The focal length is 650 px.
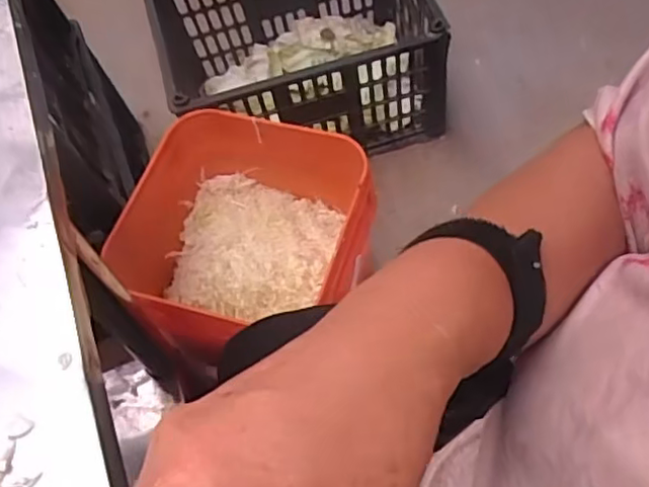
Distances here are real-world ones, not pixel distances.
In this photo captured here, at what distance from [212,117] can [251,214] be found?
0.16 meters

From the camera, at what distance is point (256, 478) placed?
18.1 cm

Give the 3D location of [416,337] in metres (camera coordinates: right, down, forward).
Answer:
(0.031, 0.031, 0.213)

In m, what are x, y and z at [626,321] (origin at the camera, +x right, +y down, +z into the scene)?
(0.120, 0.031, 0.252)

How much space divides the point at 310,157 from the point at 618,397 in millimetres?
735

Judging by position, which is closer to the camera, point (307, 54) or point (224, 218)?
point (224, 218)

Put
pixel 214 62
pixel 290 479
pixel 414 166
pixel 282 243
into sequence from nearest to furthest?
pixel 290 479
pixel 282 243
pixel 414 166
pixel 214 62

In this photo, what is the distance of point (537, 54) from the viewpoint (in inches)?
54.45

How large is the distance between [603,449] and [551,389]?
43mm

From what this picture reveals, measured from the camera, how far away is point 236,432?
7.45 inches

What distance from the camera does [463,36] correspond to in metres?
1.31

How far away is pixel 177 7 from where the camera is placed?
3.893 feet

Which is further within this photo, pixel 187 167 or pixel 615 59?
pixel 615 59

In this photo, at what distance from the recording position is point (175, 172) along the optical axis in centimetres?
96.4

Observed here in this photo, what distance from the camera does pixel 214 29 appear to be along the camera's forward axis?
1258mm

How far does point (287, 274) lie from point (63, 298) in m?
0.62

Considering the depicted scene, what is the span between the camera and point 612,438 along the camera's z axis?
0.23 meters

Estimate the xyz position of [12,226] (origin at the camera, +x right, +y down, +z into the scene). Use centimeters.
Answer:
(-16.4, -1.0, 35.1)

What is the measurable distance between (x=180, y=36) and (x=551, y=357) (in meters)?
1.14

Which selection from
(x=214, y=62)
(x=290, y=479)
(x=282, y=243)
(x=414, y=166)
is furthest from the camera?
(x=214, y=62)

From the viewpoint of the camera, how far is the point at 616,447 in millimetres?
225

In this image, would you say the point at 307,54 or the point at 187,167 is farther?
the point at 307,54

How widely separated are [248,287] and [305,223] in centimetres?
13.7
